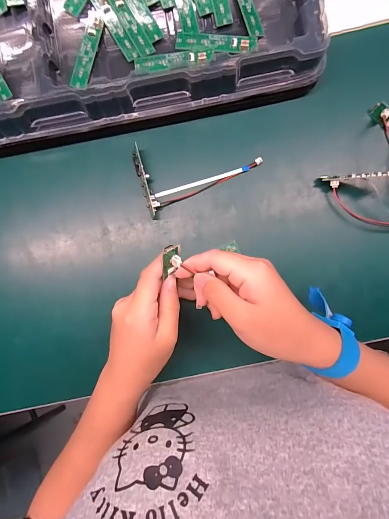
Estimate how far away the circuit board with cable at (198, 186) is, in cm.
31.3
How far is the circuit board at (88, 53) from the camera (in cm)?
29.3
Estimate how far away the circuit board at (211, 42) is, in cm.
28.8
